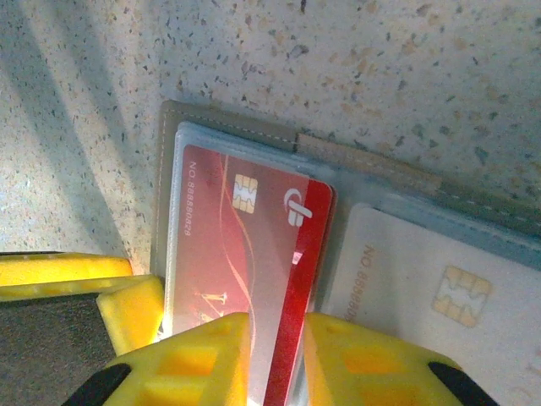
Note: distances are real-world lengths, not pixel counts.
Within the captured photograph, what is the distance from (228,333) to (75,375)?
59mm

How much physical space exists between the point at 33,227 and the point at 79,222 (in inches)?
2.98

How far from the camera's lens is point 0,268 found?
13.9cm

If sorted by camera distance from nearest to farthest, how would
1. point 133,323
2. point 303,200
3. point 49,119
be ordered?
point 303,200, point 133,323, point 49,119

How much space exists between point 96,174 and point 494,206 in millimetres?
177

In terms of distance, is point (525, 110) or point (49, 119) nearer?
point (525, 110)

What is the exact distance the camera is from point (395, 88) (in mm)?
83

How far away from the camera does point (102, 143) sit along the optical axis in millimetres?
168

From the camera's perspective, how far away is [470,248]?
6.9 cm

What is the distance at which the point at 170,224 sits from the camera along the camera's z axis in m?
0.123

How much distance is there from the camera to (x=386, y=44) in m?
0.083

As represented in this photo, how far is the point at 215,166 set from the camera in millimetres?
106

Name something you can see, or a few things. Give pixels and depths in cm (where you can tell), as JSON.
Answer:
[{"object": "red card", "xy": [246, 244], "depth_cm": 10.5}, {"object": "white card", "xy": [423, 287], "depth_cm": 7.6}, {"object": "holder", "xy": [169, 169]}]

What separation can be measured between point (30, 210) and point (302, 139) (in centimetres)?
23.5

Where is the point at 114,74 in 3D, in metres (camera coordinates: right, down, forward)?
(-0.073, -0.061, 0.152)

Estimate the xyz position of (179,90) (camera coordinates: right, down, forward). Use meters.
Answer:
(-0.036, -0.045, 0.129)

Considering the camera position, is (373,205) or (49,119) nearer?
(373,205)

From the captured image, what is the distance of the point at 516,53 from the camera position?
0.069m
